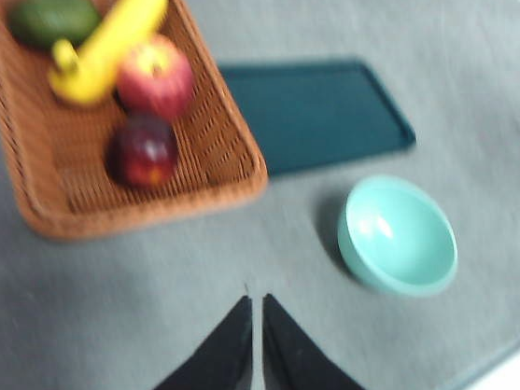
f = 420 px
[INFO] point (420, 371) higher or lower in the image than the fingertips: lower
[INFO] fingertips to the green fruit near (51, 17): 38.6cm
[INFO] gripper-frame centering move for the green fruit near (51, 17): left 19.0cm, up 9.6cm
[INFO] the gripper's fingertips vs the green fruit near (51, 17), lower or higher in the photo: lower
